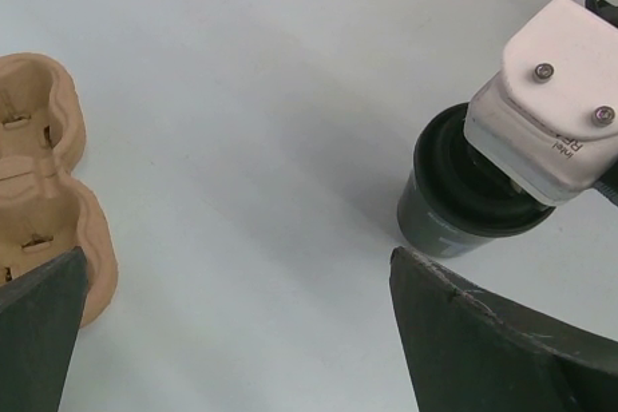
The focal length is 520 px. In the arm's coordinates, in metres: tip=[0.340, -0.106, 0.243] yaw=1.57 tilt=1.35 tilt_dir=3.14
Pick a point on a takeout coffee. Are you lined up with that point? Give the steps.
Takeout coffee: at (447, 203)
Going straight down, the gripper lands at: (241, 380)
Error right in the image ≈ 0.123 m
Error up in the image ≈ 0.085 m
Image right, in the arm's axes = (cos(yaw), sin(yaw)) = (cos(1.57), sin(1.57)) = (0.001, 1.000)
Image up, in the arm's axes = (-sin(yaw), cos(yaw)) = (-1.000, 0.001)
Move = error right * image right + error up * image up = 0.123 * (0.001, 1.000) + 0.085 * (-1.000, 0.001) = (-0.085, 0.123) m
Goal = tip + move = (0.340, -0.106) + (-0.085, 0.123) = (0.255, 0.017) m
Length of the move = sqrt((-0.085)^2 + 0.123^2) = 0.150 m
Lined up (within 0.02 m)? 0.150 >= 0.02, so no
